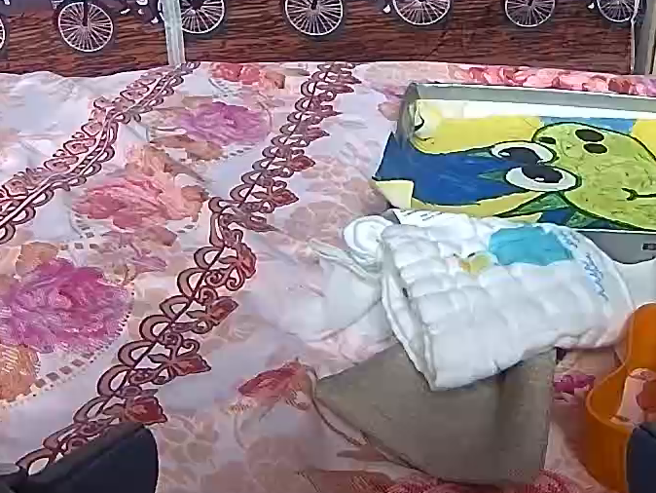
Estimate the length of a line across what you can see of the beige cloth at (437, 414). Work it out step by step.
Physical span ≈ 10.8 cm
Endpoints: (319, 409), (550, 420)
Span in the image = √((550 - 319)² + (420 - 409)²) = 231 px
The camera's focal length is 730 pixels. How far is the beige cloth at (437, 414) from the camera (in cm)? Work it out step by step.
Depth = focal length × physical span / span in the image = 730 × 10.8 / 231 = 34.1 cm
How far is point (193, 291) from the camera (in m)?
0.417
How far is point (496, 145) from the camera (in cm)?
60.9
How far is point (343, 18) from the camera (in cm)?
117.5
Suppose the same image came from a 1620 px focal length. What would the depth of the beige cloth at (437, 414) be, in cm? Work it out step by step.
Depth = focal length × physical span / span in the image = 1620 × 10.8 / 231 = 75.7 cm
